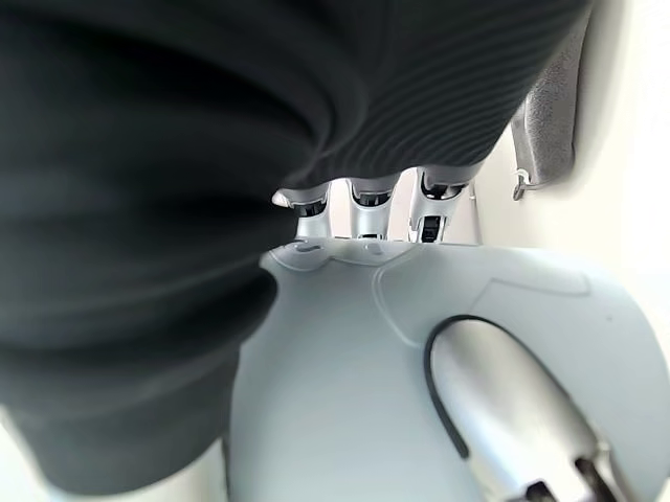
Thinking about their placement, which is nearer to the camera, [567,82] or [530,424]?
[530,424]

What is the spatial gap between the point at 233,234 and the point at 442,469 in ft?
0.226

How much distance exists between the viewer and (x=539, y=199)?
1.901 ft

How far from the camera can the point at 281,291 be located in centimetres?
10.2

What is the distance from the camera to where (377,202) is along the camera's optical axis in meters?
0.137

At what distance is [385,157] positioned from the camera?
0.285 ft

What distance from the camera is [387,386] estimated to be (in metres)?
0.084

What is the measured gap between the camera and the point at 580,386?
0.269ft

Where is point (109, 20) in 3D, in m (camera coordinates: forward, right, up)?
(0.041, -0.026, 0.031)

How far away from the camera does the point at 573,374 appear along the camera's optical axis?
8.3 centimetres

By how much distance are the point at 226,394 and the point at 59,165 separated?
0.177ft

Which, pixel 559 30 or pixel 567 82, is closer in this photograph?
pixel 559 30

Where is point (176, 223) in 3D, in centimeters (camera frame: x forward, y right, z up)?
(5.5, -2.4, 0.7)

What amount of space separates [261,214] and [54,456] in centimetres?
6.2

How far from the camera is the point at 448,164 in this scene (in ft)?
0.314

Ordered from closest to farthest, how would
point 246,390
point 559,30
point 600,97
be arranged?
point 559,30 → point 246,390 → point 600,97

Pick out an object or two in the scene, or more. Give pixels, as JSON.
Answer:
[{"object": "mug", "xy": [335, 397]}]

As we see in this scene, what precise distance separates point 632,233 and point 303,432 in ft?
1.386
